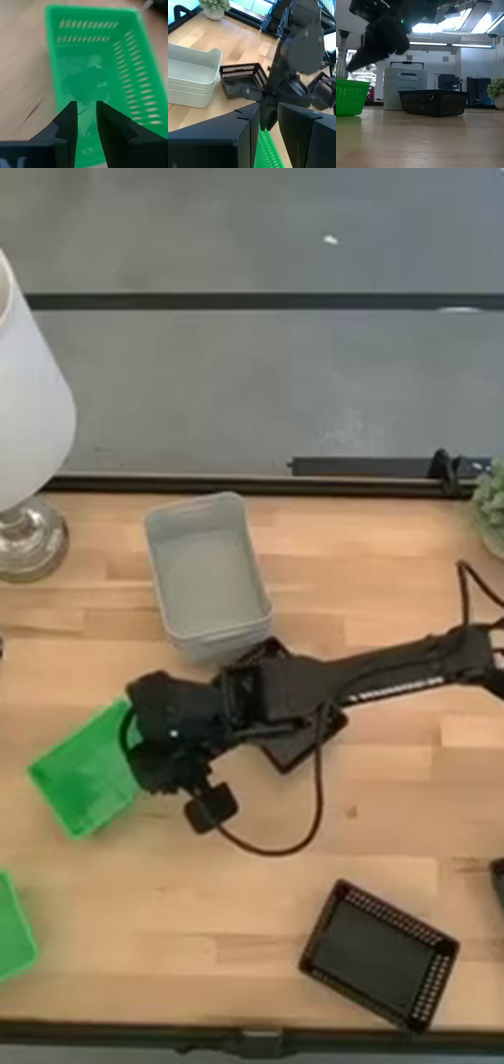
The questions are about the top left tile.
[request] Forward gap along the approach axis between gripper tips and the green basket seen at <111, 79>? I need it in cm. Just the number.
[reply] 9.8
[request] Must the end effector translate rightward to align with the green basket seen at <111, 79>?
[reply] yes
